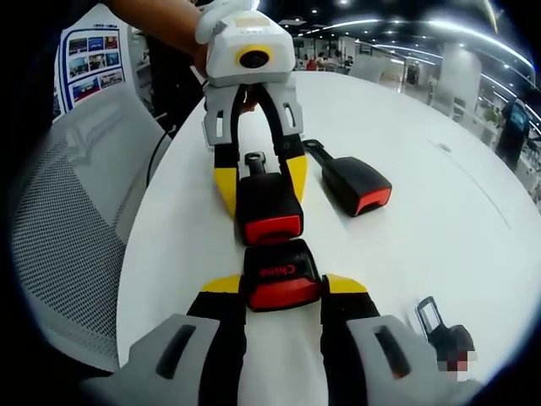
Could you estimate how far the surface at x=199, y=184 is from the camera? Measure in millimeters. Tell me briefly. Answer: It's about 215 millimeters away.
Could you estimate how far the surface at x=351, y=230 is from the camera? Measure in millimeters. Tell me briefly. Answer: About 151 millimeters from the camera.
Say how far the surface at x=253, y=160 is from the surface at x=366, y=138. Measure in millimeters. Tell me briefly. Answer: Just about 212 millimeters.
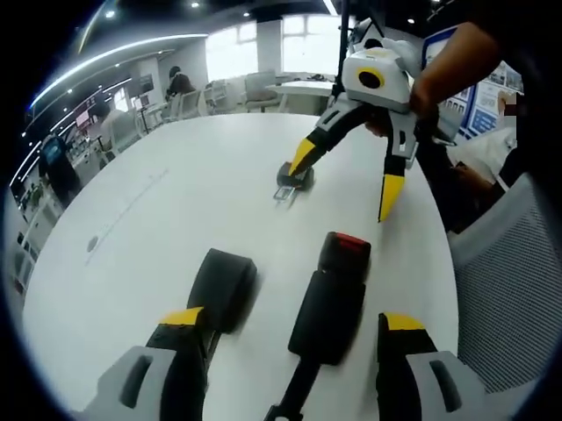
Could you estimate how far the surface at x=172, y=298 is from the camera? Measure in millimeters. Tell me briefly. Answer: It's about 165 millimeters away.
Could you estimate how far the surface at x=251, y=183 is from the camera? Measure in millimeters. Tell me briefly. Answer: About 298 millimeters from the camera.
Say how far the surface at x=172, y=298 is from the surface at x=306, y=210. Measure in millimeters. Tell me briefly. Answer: Just about 203 millimeters.
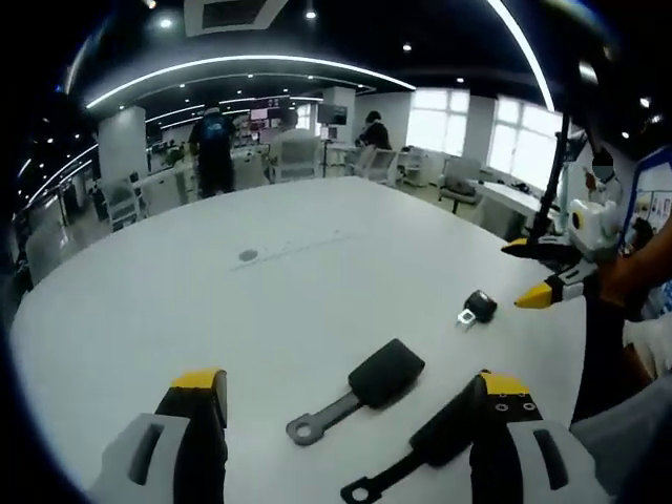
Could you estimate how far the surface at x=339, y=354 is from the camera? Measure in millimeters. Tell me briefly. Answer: It's about 245 millimeters away.
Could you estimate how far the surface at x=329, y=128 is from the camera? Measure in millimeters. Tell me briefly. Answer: About 4148 millimeters from the camera.
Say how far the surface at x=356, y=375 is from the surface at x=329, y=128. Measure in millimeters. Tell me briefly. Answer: Just about 5118 millimeters.
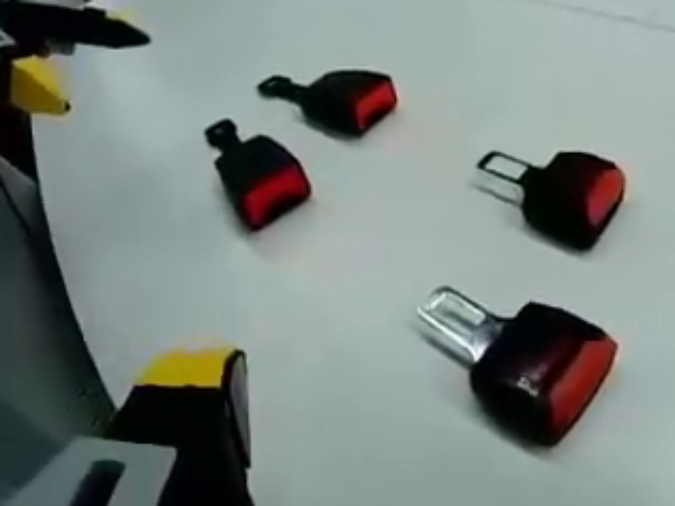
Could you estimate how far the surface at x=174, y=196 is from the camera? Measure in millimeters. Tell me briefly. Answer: It's about 354 millimeters away.
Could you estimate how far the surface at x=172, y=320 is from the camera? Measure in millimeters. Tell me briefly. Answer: About 266 millimeters from the camera.
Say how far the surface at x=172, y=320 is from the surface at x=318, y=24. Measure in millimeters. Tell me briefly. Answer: Just about 450 millimeters.
